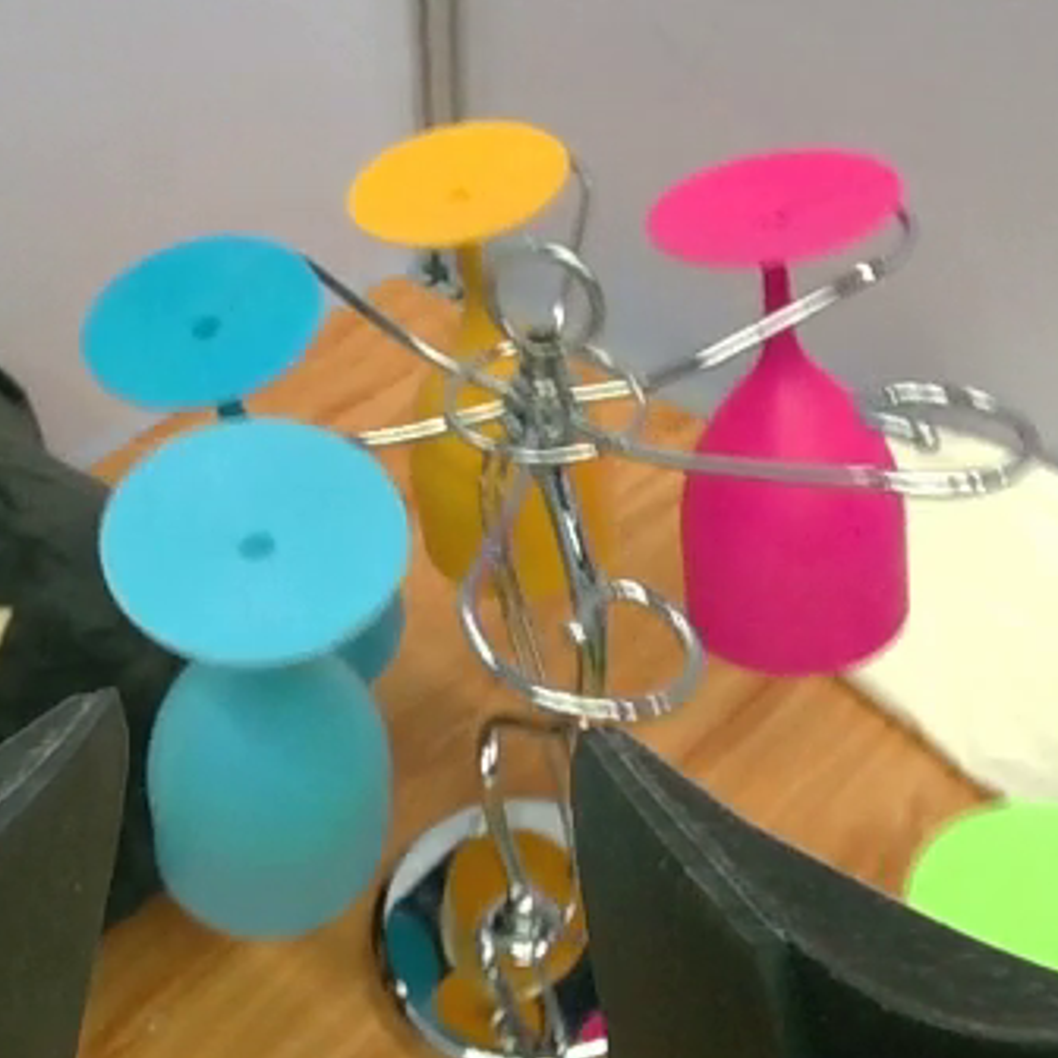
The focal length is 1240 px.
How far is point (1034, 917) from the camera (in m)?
0.27
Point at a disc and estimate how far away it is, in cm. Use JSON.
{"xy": [256, 536], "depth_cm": 30.5}
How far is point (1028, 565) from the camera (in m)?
0.68
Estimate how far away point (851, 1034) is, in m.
0.07
